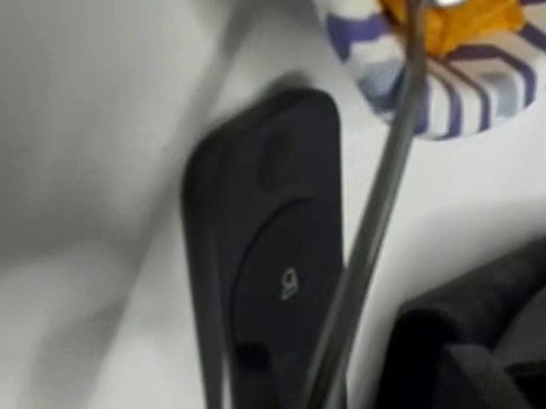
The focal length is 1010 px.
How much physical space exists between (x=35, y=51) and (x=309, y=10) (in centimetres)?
7.4

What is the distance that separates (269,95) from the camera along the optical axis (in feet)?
0.722

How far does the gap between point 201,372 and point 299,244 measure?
0.037 meters

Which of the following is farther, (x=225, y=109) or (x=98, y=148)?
(x=225, y=109)

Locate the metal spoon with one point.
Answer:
(377, 201)

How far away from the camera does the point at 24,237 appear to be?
0.574ft

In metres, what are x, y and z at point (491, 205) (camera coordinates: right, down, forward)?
(0.067, 0.001, 0.325)

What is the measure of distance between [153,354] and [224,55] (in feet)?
0.209

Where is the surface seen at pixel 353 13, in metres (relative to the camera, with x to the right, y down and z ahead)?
(0.013, -0.032, 0.175)

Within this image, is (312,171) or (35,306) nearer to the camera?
(35,306)

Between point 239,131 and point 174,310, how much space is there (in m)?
0.040

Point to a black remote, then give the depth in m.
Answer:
(266,227), 0.221 m

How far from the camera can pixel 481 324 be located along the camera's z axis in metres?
0.302

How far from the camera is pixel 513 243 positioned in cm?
34.9

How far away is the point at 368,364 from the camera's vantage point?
291 millimetres

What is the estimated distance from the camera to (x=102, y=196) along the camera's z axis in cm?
18.8

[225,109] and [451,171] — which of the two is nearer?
[225,109]

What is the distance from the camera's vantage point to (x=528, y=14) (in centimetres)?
23.2

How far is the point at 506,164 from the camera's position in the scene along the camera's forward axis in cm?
32.5
